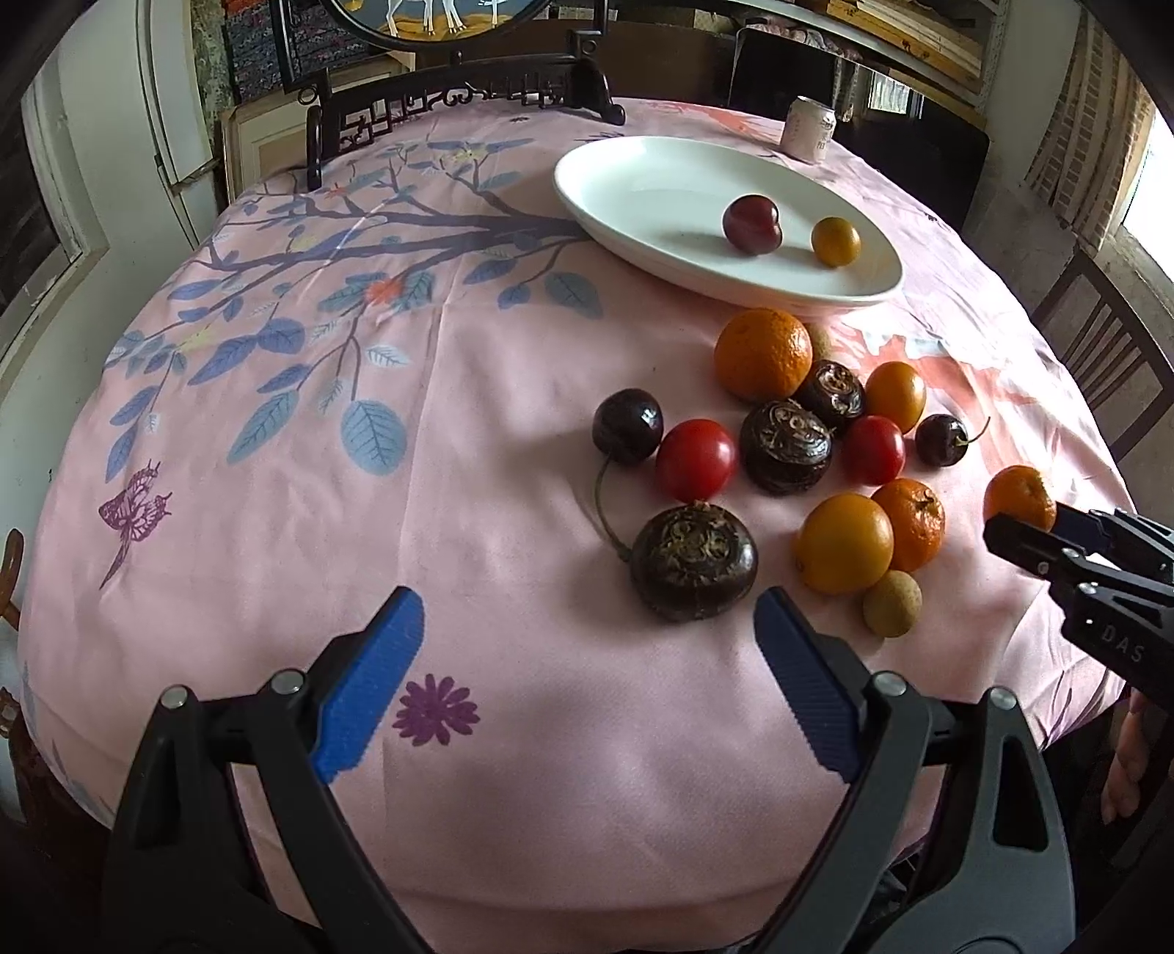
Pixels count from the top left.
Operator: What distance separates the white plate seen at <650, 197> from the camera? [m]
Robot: I'd estimate 0.297 m.
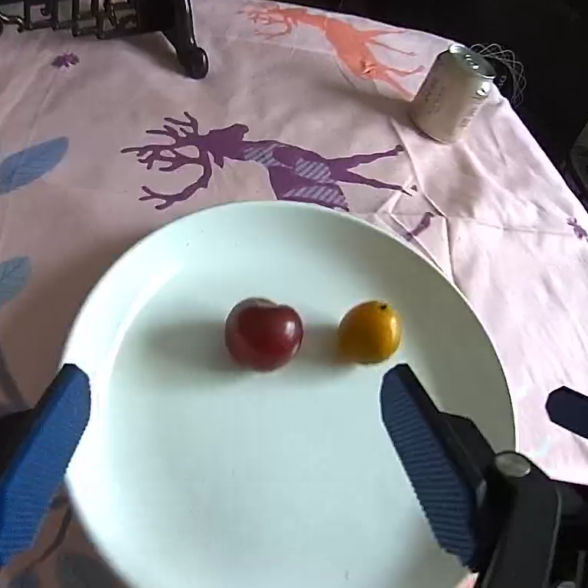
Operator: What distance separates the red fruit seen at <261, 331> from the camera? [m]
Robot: I'd estimate 0.232 m.
